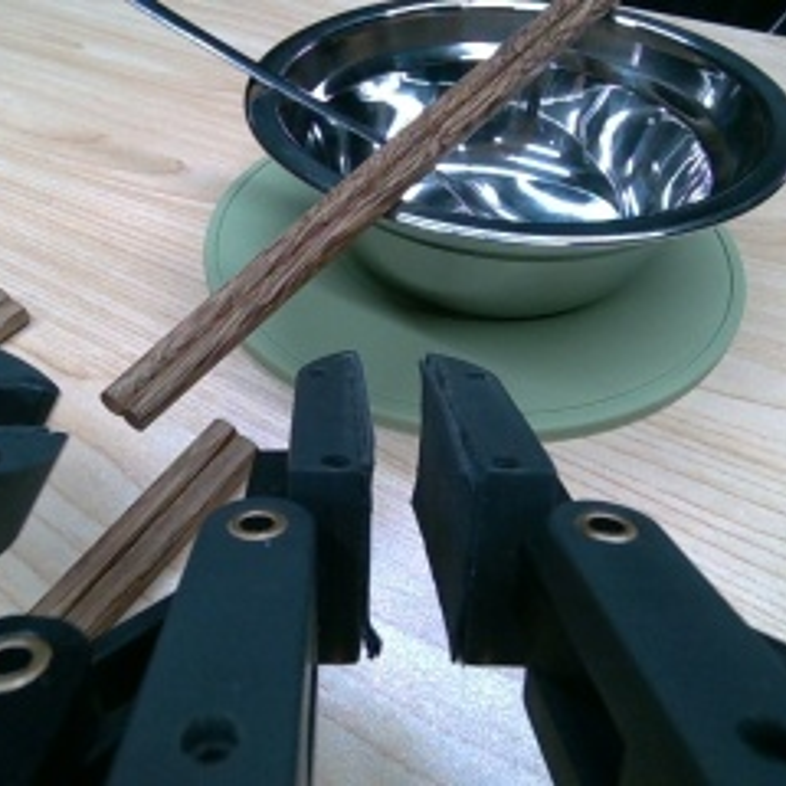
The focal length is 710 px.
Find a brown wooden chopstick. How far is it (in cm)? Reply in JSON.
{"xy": [119, 564], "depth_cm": 14.4}
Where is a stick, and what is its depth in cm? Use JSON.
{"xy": [221, 322], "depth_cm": 11.6}
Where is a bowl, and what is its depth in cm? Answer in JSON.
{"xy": [643, 142], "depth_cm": 20.6}
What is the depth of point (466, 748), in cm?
12.4
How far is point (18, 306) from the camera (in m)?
0.20
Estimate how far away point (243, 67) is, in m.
0.18
